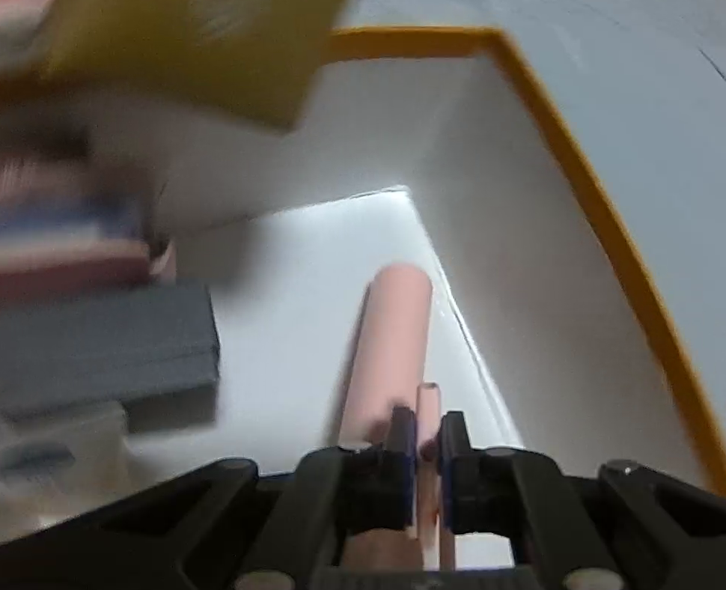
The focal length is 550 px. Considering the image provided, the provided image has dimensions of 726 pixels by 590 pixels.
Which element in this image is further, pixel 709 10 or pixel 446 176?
pixel 709 10

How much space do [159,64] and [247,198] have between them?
0.397ft

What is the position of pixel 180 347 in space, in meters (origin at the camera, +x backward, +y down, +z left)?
(-0.159, 0.015, 0.054)

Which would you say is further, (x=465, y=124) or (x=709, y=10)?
(x=709, y=10)

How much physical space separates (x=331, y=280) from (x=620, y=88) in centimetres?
29.6

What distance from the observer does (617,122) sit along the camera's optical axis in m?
0.36

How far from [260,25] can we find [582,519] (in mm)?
122

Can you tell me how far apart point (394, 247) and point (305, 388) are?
3.10 inches

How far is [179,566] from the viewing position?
0.06m

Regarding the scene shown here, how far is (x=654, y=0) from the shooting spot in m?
0.49

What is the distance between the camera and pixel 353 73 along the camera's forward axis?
0.20 meters

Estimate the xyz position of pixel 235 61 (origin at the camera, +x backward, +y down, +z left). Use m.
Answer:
(-0.124, -0.055, 0.031)

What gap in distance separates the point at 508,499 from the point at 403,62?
6.62 inches

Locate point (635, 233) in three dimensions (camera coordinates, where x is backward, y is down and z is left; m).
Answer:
(-0.318, -0.039, -0.168)

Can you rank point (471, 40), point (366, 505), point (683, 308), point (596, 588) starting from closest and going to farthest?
point (596, 588) → point (366, 505) → point (471, 40) → point (683, 308)

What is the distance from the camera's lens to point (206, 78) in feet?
0.40

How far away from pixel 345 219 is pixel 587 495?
19.3 cm

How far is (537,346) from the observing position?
210 mm

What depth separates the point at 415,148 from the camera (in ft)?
0.82

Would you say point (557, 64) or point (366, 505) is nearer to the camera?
point (366, 505)

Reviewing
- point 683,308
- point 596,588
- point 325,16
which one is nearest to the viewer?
point 596,588

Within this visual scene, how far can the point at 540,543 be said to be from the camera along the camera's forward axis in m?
0.06

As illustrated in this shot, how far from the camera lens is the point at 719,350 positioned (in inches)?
11.85
